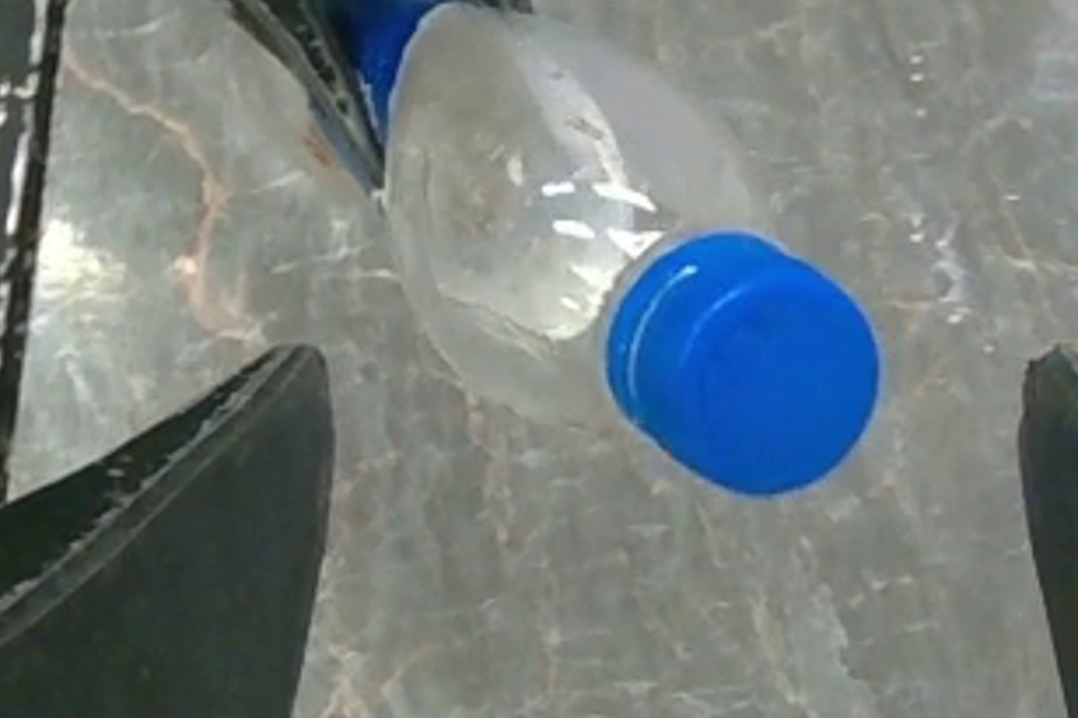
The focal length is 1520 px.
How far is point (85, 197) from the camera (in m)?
0.455
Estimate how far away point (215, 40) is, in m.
0.481
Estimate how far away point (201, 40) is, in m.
0.479
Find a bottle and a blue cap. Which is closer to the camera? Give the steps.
Bottle: pixel (610, 302), depth ≈ 20.9 cm
Blue cap: pixel (747, 373), depth ≈ 18.4 cm
Comparison: 18.4 < 20.9
Closer to the camera: blue cap
